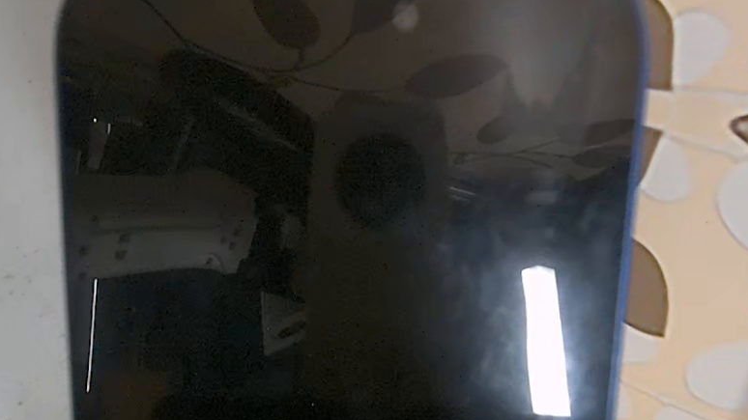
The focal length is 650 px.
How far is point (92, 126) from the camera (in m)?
0.079
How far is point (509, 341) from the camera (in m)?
0.082
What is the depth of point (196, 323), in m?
0.083
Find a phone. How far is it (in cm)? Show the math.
Position in the image: (352, 137)
Opposite edges: (74, 411), (610, 411)
Size in pixels = 610 - 74 = 536 px
Physical size ≈ 7.0 cm
Depth = focal length · physical size / size in pixels = 650 · 7.0 / 536 = 8.5 cm
